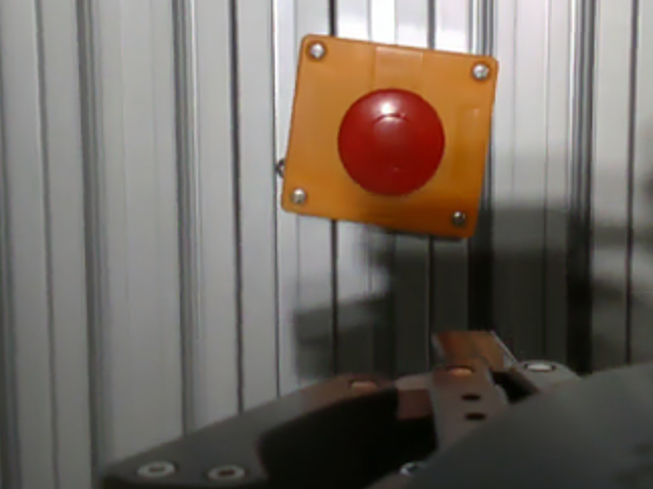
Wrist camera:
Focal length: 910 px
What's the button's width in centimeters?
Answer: 3.9 cm
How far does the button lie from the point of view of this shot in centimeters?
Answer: 33.7 cm
